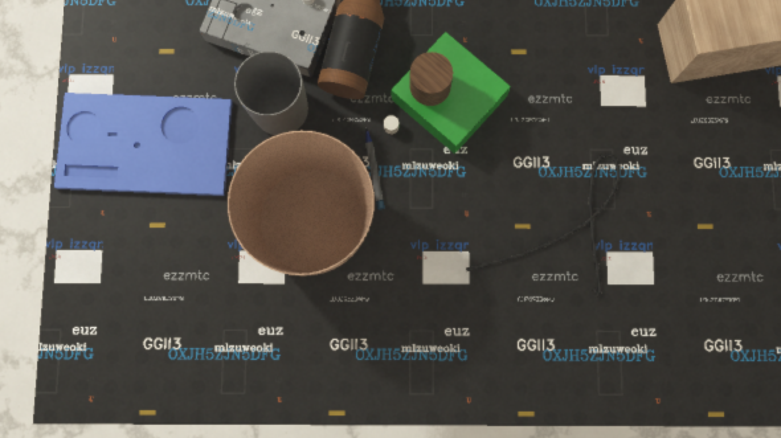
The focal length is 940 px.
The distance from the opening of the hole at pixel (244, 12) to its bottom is 0.8 centimeters.
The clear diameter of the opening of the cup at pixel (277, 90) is 6.6 centimeters.
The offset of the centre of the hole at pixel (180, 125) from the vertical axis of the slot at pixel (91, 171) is 10.9 centimeters.
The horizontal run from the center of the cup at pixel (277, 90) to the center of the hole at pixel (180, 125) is 11.2 centimeters.
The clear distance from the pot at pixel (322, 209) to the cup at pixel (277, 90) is 3.0 centimeters.
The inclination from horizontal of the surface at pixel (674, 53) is 90°.
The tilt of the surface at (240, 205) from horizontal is 84°.
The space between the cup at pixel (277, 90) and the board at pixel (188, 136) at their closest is 2.3 centimeters.
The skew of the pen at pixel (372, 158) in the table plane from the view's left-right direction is 80°.
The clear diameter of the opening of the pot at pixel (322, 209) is 13.9 centimeters.
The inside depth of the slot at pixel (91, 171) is 0.5 centimeters.
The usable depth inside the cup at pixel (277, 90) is 9.1 centimeters.
